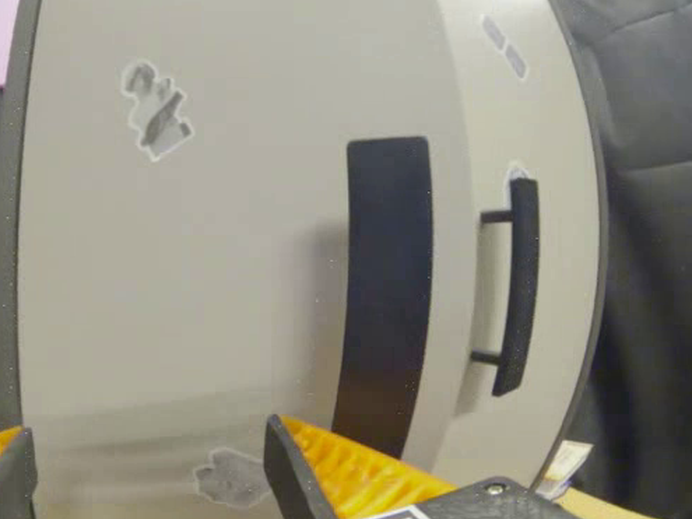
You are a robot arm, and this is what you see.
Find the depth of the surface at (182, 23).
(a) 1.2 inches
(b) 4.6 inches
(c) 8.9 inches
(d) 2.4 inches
c
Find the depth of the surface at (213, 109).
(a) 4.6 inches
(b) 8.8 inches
b
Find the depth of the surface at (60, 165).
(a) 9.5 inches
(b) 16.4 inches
a
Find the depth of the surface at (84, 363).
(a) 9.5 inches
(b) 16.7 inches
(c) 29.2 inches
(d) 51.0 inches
a
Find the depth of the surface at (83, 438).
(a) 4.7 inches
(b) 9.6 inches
b
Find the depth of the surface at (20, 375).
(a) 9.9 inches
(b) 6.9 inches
a
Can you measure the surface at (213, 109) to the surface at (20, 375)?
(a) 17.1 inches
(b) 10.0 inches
b
